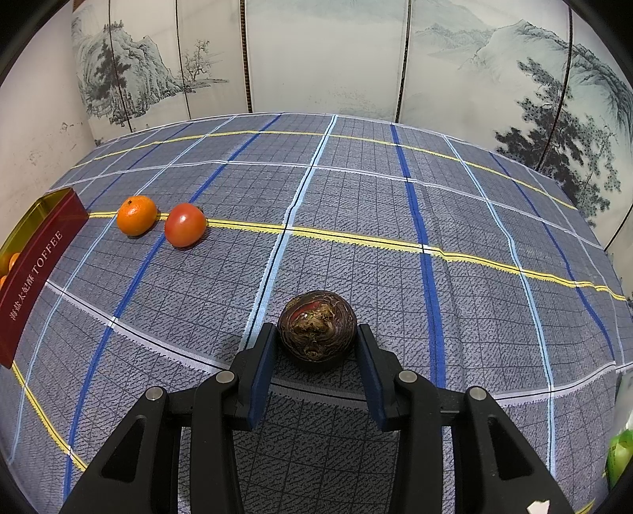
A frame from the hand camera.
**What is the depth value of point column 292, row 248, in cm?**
The depth is 16.6 cm.

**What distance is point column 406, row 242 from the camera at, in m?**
Point column 406, row 242 sits about 0.171 m away.

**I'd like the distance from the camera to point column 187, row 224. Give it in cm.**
Estimated at 15.3 cm.

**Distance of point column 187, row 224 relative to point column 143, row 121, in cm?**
Roughly 140.3 cm in a straight line.

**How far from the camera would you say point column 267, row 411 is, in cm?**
It's roughly 10.0 cm from the lens.

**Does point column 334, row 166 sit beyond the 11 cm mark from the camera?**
Yes.

